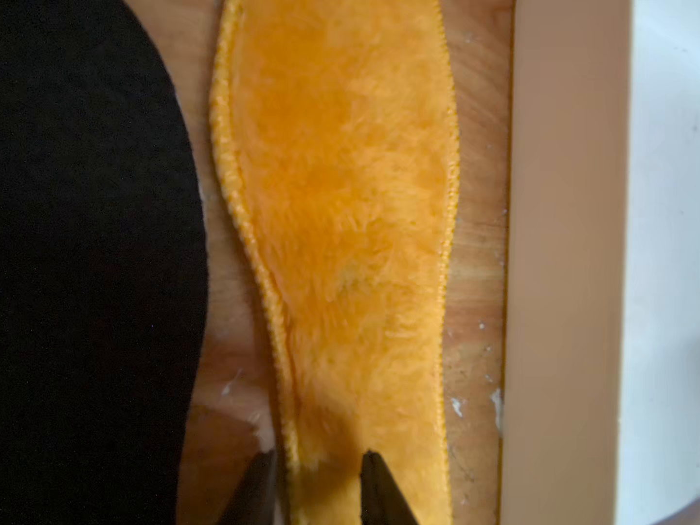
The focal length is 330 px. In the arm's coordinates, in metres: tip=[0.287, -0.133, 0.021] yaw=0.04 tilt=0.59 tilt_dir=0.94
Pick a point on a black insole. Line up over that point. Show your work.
Black insole: pixel (23, 250)
Going straight down, the gripper lands at: (312, 467)
Error right in the picture ≈ -0.065 m
Error up in the picture ≈ 0.058 m
Picture right, in the arm's axes = (cos(yaw), sin(yaw)) = (cos(0.04), sin(0.04)) = (0.999, 0.040)
Picture up, in the arm's axes = (-sin(yaw), cos(yaw)) = (-0.040, 0.999)
Move = error right · picture right + error up · picture up = -0.065 · (0.999, 0.040) + 0.058 · (-0.040, 0.999) = (-0.067, 0.055) m
Target = tip + move = (0.287, -0.133) + (-0.067, 0.055) = (0.220, -0.078) m
Length of the move = √((-0.067)² + 0.055²) = 0.087 m
Lined up already (within 0.02 m)? 0.087 ≥ 0.02, so no
